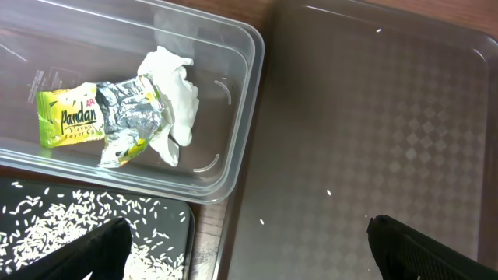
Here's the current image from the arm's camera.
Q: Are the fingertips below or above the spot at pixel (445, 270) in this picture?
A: above
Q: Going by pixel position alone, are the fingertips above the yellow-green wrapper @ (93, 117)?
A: no
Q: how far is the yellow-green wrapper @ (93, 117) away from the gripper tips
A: around 22 cm
